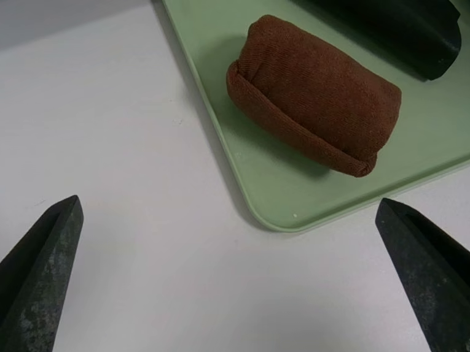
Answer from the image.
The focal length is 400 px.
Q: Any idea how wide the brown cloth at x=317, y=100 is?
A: Roughly 71 mm.
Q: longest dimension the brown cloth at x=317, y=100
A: Roughly 113 mm.
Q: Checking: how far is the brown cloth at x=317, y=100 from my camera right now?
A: Roughly 263 mm.
